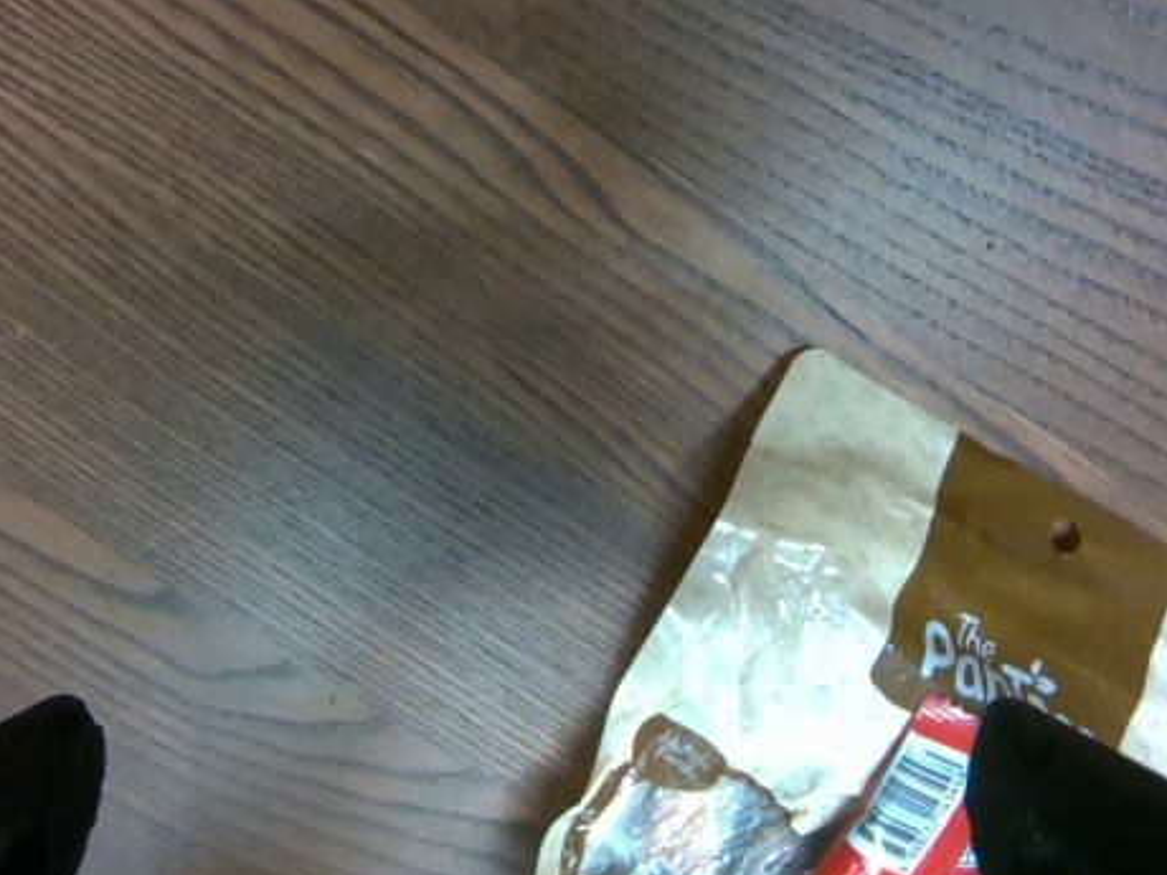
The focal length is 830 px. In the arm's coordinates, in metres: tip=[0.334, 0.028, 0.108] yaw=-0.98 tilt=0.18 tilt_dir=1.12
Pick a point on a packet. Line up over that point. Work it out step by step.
Packet: pixel (906, 574)
Spot straight below the gripper: (564, 455)
Gap right in the picture ≈ 0.079 m
Gap up in the picture ≈ -0.020 m
Picture right, in the arm's axes = (cos(yaw), sin(yaw)) = (cos(-0.98), sin(-0.98)) = (0.557, -0.830)
Picture up, in the arm's axes = (-sin(yaw), cos(yaw)) = (0.830, 0.557)
Move = gap right × picture right + gap up × picture up = 0.079 × (0.557, -0.830) + (-0.020) × (0.830, 0.557) = (0.027, -0.077) m
Goal = tip + move = (0.334, 0.028) + (0.027, -0.077) = (0.361, -0.049) m
Distance to move = √(0.027² + (-0.077)²) = 0.082 m
Lined up before moving (within 0.02 m)? 0.082 ≥ 0.02, so no
